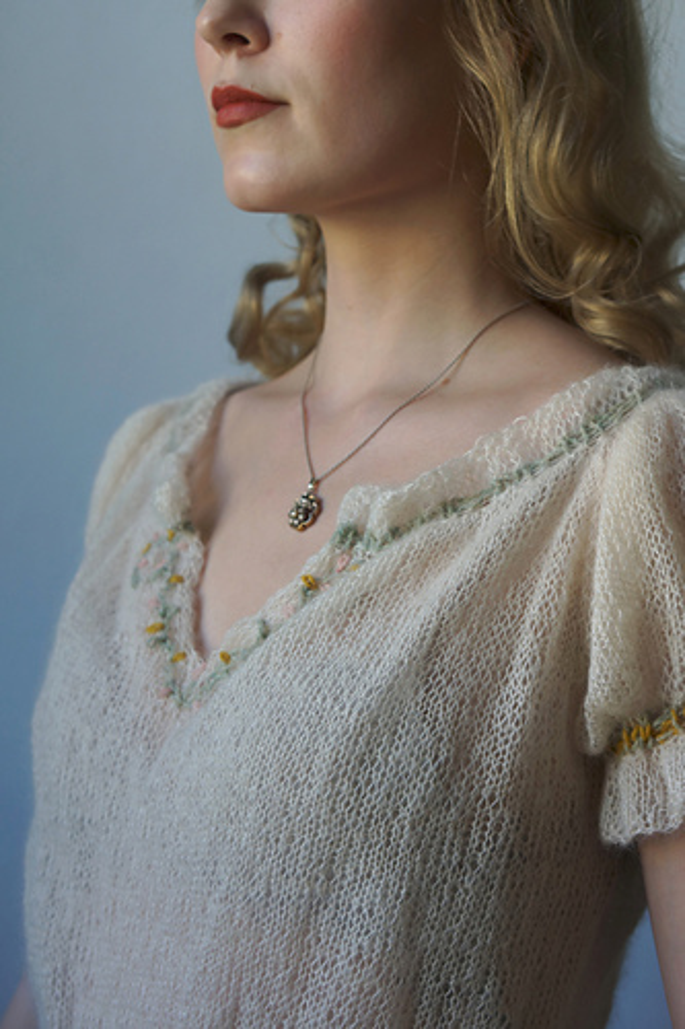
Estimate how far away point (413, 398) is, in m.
0.931
